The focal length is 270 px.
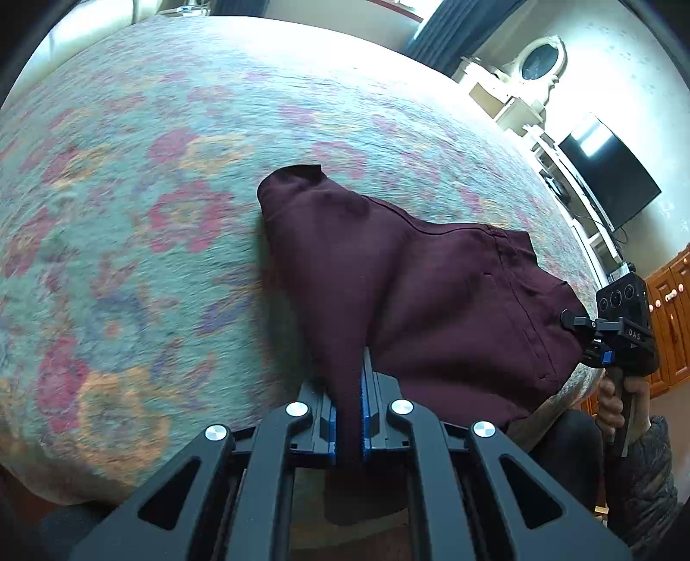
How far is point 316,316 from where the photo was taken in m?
0.132

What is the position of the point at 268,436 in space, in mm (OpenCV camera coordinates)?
(-22, 40, 64)

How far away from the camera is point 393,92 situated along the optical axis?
489mm

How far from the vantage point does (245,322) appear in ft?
0.515

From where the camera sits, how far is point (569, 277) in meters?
0.427

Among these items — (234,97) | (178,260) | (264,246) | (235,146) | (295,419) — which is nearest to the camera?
(295,419)

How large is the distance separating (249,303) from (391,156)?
0.881 feet

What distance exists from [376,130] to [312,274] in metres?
0.312

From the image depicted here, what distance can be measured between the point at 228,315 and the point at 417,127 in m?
0.465

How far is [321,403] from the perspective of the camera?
89 mm

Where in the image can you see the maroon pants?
(423, 311)

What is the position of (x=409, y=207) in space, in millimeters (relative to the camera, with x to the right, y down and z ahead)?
(67, -92, 276)

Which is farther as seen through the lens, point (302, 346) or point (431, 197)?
point (431, 197)

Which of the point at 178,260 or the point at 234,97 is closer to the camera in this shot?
the point at 178,260

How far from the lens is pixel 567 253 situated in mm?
489

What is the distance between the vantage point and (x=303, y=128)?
0.911 ft

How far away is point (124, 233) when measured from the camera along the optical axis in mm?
144

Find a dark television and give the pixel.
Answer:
[608, 181]

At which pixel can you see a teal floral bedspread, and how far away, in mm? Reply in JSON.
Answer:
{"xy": [151, 258], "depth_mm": 147}

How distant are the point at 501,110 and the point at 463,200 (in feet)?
7.030
